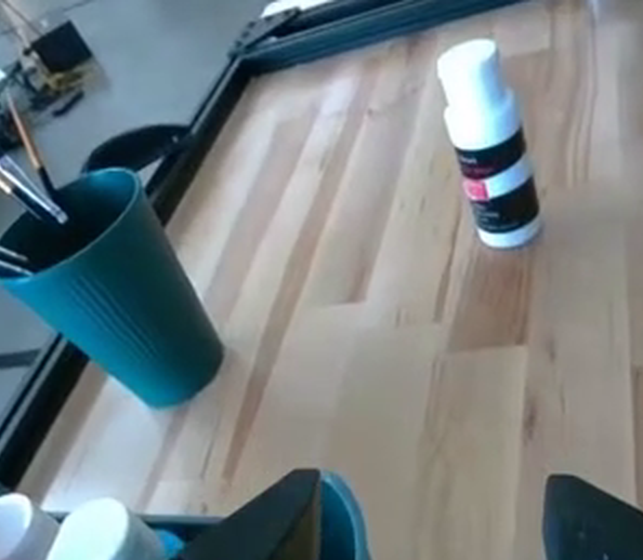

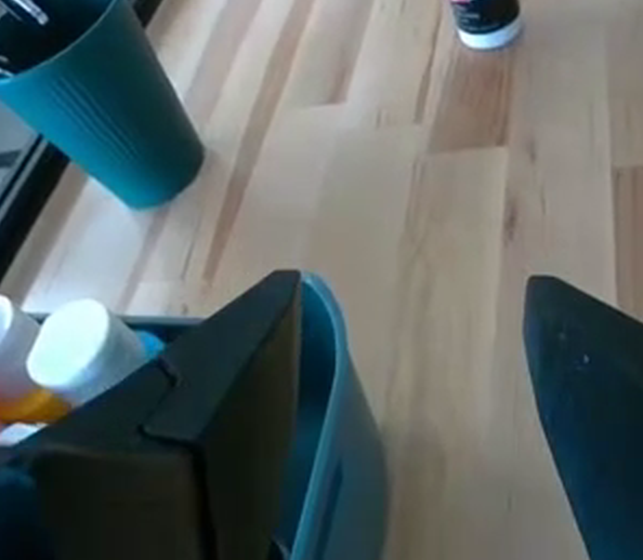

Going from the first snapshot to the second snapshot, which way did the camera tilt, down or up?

down

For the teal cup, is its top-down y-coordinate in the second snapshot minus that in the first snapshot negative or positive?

negative

